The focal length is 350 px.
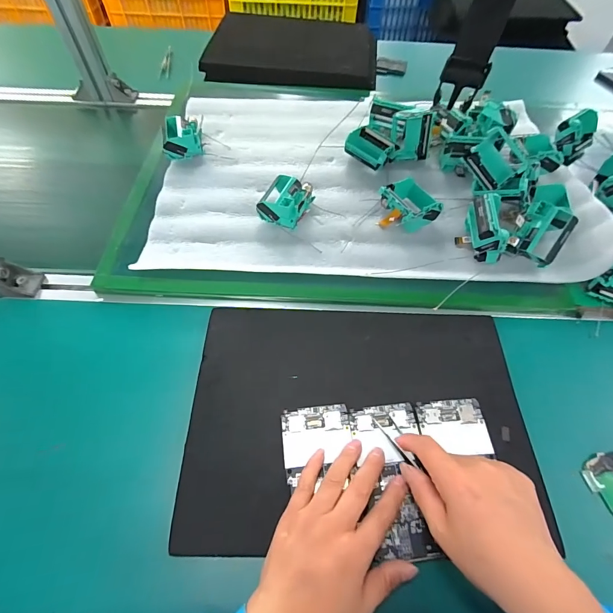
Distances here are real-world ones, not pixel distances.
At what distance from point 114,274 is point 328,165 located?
0.354 metres

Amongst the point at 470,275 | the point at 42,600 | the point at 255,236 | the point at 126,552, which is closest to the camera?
the point at 470,275

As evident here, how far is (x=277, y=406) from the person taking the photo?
364mm

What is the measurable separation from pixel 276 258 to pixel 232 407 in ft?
0.637

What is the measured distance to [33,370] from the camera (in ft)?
1.771

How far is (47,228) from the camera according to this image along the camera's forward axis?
962mm

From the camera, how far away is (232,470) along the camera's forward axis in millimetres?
333

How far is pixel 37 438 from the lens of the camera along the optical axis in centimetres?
54.8

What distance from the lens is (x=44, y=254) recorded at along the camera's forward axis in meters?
0.962

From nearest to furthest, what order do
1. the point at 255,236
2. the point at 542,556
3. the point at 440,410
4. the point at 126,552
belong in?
the point at 542,556 < the point at 440,410 < the point at 255,236 < the point at 126,552

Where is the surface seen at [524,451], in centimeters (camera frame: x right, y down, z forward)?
(21.8, 14.4, 35.0)

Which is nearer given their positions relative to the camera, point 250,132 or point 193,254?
point 193,254

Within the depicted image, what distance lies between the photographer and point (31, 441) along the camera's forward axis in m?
0.539

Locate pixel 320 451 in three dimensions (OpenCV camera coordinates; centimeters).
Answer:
(1.3, 13.8, 33.3)

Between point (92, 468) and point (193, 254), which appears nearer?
point (193, 254)

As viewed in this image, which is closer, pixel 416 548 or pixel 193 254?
pixel 416 548

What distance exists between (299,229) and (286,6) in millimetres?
1233

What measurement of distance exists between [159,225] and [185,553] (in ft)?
1.258

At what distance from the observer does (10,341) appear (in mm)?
500

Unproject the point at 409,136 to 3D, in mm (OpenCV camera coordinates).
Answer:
(169, -279, 576)

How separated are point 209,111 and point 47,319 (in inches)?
17.40

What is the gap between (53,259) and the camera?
98.5 centimetres

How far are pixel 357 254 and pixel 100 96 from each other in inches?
24.01
